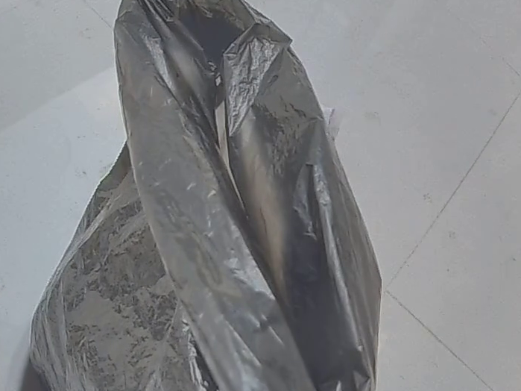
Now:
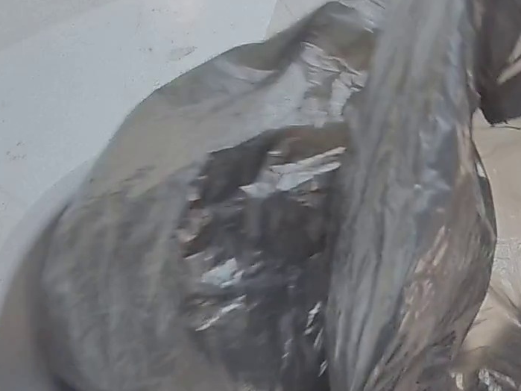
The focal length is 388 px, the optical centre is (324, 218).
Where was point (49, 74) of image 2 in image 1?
[7, 214]
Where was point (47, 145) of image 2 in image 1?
[19, 274]
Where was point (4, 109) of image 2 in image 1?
out of view
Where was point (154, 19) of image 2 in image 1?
[82, 144]
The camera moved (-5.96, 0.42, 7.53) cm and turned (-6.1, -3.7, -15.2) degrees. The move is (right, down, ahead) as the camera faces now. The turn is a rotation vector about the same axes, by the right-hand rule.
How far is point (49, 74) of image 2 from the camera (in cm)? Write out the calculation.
Match in image 1: (7, 214)
Lens distortion: too large to triangulate
Depth by eye ≈ 35.9 cm
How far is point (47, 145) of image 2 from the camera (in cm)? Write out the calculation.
Match in image 1: (19, 274)
Lens distortion: too large to triangulate
Depth by eye ≈ 34.8 cm
